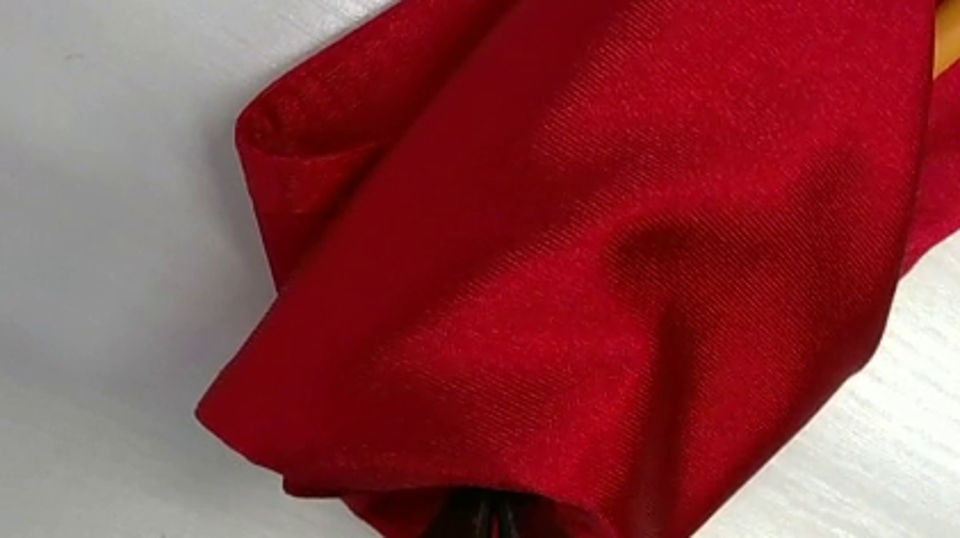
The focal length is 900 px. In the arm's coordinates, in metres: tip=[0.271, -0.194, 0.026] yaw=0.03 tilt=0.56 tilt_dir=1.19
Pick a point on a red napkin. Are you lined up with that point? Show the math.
Red napkin: at (596, 206)
Going straight down, the gripper lands at: (470, 440)
Error right in the image ≈ 0.010 m
Error up in the image ≈ 0.049 m
Image right, in the arm's axes = (cos(yaw), sin(yaw)) = (cos(0.03), sin(0.03)) = (1.000, 0.030)
Image up, in the arm's axes = (-sin(yaw), cos(yaw)) = (-0.030, 1.000)
Move = error right * image right + error up * image up = 0.010 * (1.000, 0.030) + 0.049 * (-0.030, 1.000) = (0.009, 0.049) m
Target = tip + move = (0.271, -0.194) + (0.009, 0.049) = (0.280, -0.145) m
Distance to move = sqrt(0.009^2 + 0.049^2) = 0.050 m
Lined up (within 0.02 m)? 0.050 >= 0.02, so no
